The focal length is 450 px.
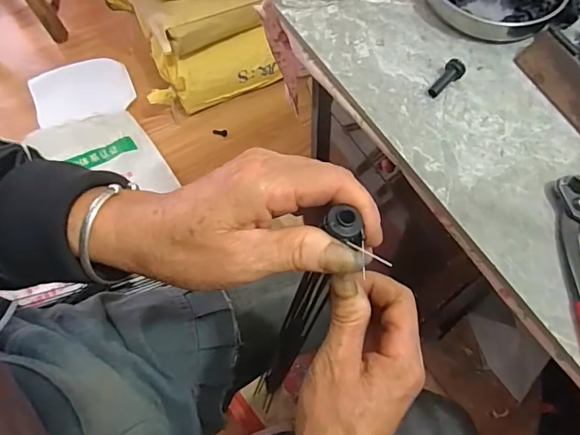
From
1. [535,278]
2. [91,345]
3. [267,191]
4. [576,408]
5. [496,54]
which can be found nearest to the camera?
[267,191]

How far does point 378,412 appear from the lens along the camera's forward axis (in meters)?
0.241

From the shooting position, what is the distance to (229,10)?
1191 mm

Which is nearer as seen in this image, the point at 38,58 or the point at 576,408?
the point at 576,408

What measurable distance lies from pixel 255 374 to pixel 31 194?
16.33 inches

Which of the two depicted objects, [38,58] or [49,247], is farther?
[38,58]

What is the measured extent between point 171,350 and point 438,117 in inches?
14.09

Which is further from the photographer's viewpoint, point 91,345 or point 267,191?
point 91,345

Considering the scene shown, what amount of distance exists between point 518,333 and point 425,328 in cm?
21.7

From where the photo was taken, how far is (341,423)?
23.8cm

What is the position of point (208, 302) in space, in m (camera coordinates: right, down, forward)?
(-0.092, 0.098, 0.531)

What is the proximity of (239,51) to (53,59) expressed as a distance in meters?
0.737

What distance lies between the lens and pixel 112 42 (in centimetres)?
152.8

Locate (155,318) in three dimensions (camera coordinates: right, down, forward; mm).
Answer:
(-143, 109, 505)

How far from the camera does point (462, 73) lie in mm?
401

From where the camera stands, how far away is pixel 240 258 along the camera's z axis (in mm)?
219

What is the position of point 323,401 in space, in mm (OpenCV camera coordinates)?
(19, 100, 246)

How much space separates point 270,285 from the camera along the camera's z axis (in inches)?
22.29

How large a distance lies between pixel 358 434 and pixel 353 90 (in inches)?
11.23

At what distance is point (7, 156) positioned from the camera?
273 millimetres

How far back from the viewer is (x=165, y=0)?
1.153 metres

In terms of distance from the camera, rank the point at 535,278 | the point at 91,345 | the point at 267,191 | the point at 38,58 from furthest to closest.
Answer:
the point at 38,58 → the point at 91,345 → the point at 535,278 → the point at 267,191

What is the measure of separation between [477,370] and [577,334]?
0.818m
